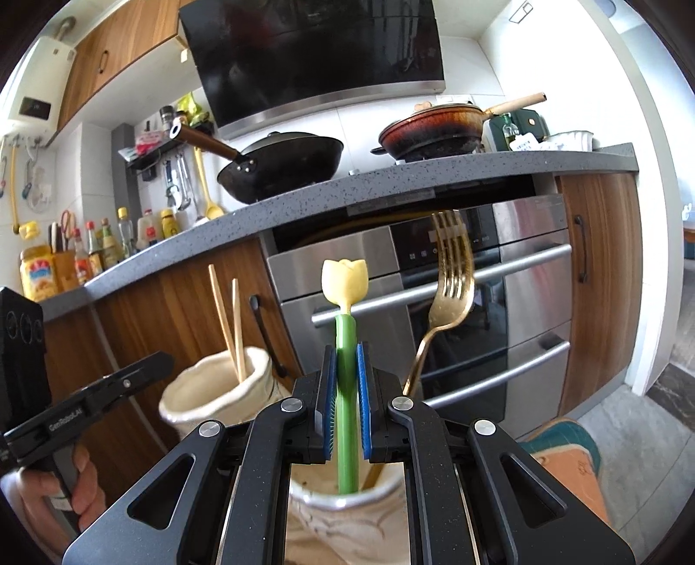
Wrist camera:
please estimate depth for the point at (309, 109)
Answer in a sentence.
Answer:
From the lens, the point at (309, 109) is about 82.3 cm away.
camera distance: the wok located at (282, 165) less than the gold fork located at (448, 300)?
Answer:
No.
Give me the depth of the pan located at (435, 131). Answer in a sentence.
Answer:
The pan located at (435, 131) is at a depth of 54.8 cm.
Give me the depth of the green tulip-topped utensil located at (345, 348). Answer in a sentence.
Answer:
The estimated depth of the green tulip-topped utensil located at (345, 348) from the camera is 12.5 cm.
